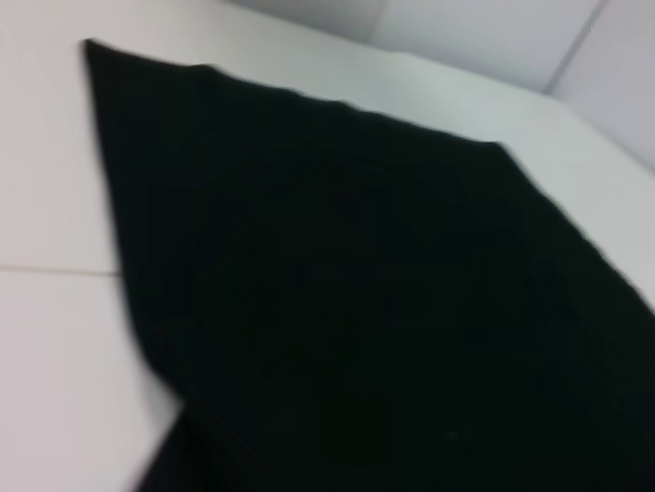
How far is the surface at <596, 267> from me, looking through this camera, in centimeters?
Approx. 63.9 centimeters.
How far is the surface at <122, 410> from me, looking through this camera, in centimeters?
Approx. 29.6 centimeters.
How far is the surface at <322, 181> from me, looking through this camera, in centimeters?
Approx. 55.1 centimeters.
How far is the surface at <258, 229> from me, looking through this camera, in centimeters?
Approx. 45.5 centimeters.
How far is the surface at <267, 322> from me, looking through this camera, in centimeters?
Approx. 37.9 centimeters.
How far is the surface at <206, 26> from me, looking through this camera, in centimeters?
Approx. 74.5 centimeters.
